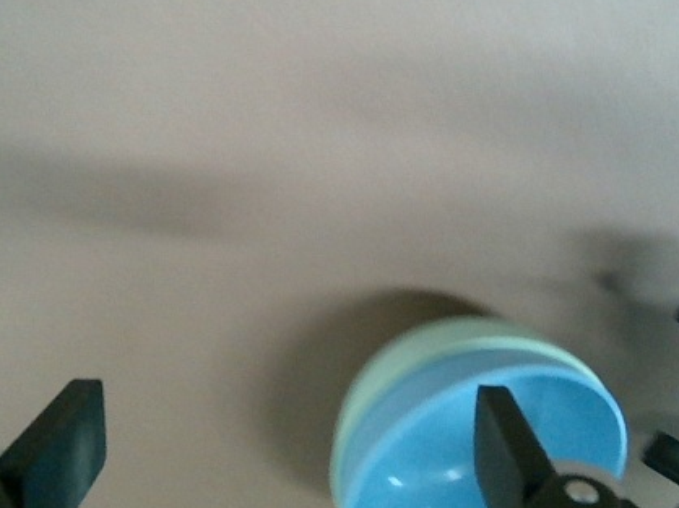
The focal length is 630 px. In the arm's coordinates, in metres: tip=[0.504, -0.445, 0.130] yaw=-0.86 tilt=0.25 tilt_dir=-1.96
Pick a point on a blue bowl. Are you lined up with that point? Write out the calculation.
Blue bowl: pixel (410, 502)
Spot straight below the gripper: (273, 228)
Gap right in the image ≈ 0.057 m
Gap up in the image ≈ -0.127 m
Image right, in the arm's axes = (cos(yaw), sin(yaw)) = (cos(-0.86), sin(-0.86)) = (0.652, -0.758)
Image up, in the arm's axes = (-sin(yaw), cos(yaw)) = (0.758, 0.652)
Move = gap right × image right + gap up × image up = 0.057 × (0.652, -0.758) + (-0.127) × (0.758, 0.652) = (-0.059, -0.126) m
New position = tip + move = (0.504, -0.445) + (-0.059, -0.126) = (0.445, -0.571) m
Distance to move = √((-0.059)² + (-0.126)²) = 0.139 m
Lined up (within 0.02 m)? 0.139 ≥ 0.02, so no
